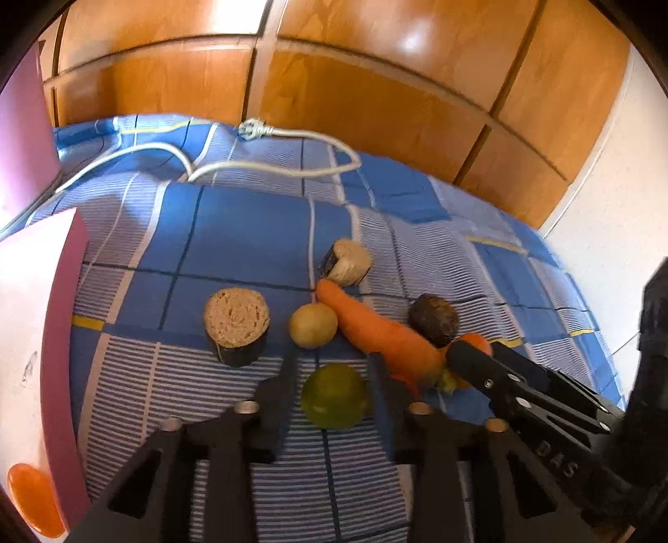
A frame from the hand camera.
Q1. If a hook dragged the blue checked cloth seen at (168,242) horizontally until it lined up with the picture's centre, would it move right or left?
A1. right

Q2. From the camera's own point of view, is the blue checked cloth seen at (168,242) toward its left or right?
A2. left

